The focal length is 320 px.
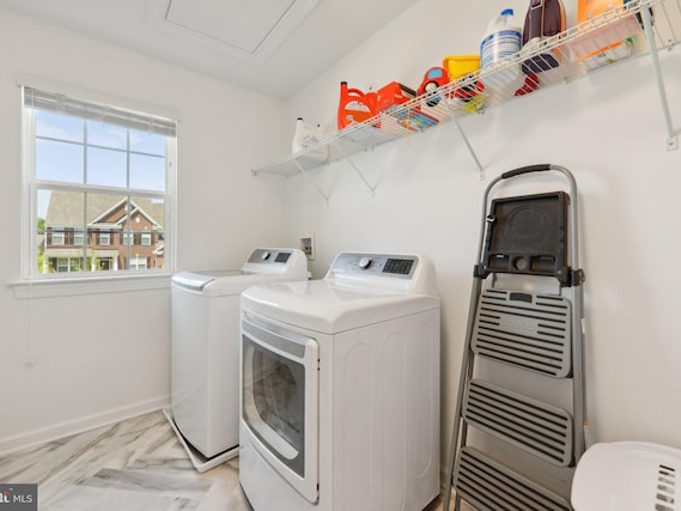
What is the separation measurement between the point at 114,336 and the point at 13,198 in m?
1.00

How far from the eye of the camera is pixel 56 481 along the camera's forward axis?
1.60 metres

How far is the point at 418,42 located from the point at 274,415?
2.00 m

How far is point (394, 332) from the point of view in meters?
1.24

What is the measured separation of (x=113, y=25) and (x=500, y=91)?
2226mm

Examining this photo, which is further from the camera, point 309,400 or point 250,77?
point 250,77

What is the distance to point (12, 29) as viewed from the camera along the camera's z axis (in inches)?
70.9

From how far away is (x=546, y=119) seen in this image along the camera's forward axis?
129 centimetres

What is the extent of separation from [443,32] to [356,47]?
2.37ft

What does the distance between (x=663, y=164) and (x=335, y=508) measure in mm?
1498

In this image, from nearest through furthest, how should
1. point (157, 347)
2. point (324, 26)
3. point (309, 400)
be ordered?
point (309, 400) → point (324, 26) → point (157, 347)

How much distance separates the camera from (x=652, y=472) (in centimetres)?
86

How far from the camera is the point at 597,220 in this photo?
3.78 feet

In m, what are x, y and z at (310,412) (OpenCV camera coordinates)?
(-0.10, 0.52, 1.06)

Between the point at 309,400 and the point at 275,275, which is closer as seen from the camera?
the point at 309,400

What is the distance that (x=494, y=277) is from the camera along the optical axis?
4.58ft

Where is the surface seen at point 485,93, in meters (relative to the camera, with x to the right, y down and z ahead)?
(0.61, -0.68, 1.36)

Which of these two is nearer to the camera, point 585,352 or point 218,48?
point 585,352

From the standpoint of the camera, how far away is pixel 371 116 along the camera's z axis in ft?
5.74

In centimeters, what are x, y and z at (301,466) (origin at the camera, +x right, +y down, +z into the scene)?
(-14, 73, 111)

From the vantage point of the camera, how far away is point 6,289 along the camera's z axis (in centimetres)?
181

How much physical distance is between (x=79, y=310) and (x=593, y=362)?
2700 millimetres

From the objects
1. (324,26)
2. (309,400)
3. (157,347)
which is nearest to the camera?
(309,400)
